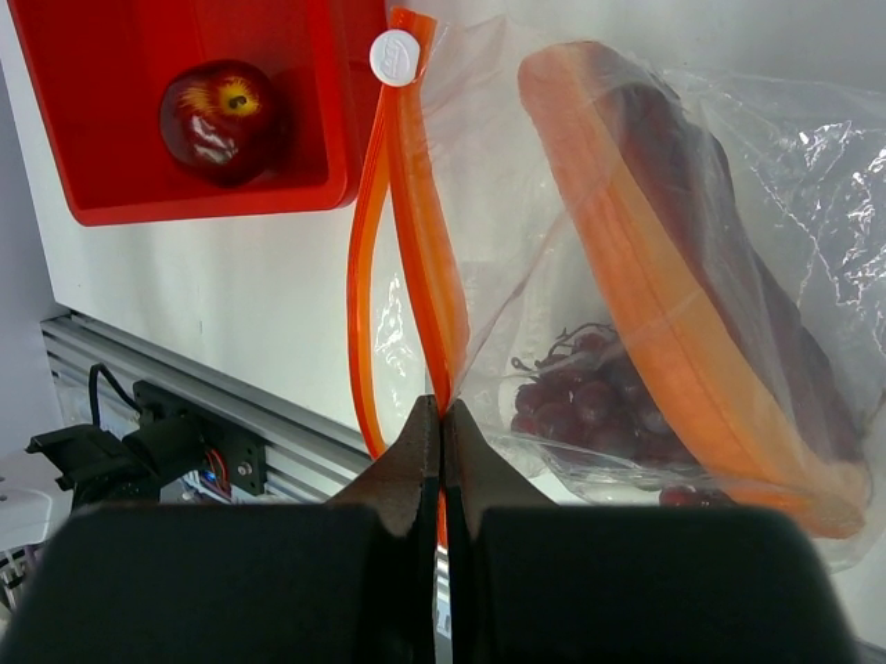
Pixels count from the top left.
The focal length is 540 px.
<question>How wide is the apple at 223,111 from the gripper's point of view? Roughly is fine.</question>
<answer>Roughly 0.08 m.</answer>
